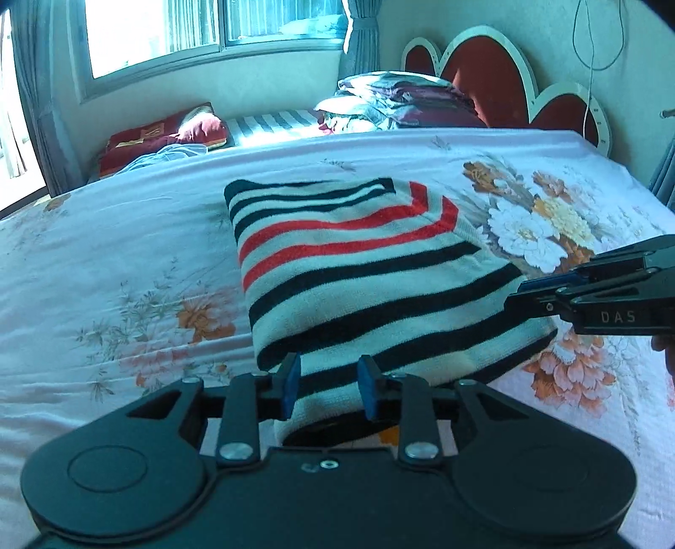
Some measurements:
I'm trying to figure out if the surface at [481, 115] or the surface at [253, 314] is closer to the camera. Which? The surface at [253, 314]
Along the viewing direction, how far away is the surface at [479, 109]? 1280 mm
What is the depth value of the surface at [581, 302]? 124 mm
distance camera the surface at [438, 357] 173 mm
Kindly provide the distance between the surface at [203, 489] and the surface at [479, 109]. 1733 mm
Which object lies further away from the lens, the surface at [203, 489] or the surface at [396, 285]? The surface at [396, 285]
